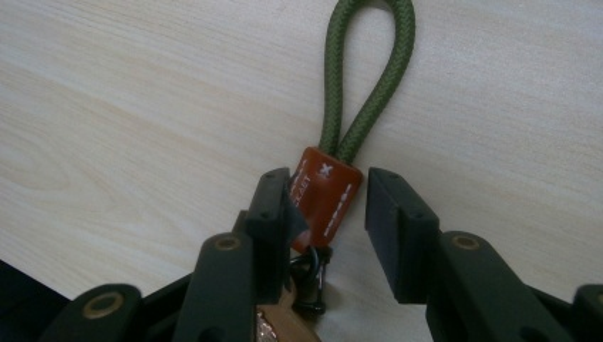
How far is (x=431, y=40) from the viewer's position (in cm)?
11.0

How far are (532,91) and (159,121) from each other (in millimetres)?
146

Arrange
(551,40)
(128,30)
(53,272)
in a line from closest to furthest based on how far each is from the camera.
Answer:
(551,40) < (128,30) < (53,272)

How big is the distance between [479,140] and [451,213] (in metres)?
0.028

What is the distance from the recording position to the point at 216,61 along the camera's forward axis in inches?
5.04

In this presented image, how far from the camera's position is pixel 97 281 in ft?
0.511

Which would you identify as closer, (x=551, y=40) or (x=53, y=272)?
(x=551, y=40)

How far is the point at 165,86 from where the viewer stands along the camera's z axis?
0.134 metres

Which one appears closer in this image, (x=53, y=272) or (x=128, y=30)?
(x=128, y=30)

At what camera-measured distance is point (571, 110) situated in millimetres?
104

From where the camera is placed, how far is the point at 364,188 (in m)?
0.110

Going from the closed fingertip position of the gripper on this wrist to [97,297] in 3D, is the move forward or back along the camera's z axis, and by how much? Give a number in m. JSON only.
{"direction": "back", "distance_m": 0.058}

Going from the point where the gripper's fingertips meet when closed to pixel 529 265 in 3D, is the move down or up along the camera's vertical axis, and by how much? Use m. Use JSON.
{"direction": "down", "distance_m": 0.026}

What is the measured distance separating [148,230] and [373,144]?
110 millimetres

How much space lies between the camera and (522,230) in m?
0.111

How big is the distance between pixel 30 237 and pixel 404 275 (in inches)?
7.39

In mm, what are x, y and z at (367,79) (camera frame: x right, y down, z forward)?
(26, -36, 118)

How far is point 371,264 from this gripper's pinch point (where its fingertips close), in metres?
0.038

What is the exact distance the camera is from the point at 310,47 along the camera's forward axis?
0.392 ft

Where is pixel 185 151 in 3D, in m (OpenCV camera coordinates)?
(-0.051, -0.009, 0.136)

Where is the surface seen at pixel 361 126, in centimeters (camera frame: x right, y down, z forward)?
(2.3, -1.7, 11.5)

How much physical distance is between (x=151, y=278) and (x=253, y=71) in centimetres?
10.9

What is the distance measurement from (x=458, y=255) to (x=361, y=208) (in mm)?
58

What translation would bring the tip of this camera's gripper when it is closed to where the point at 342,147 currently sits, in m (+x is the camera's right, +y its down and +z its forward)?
(0.006, -0.017, 0.001)

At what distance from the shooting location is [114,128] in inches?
5.58

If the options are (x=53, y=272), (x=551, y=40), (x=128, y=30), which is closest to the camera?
(x=551, y=40)
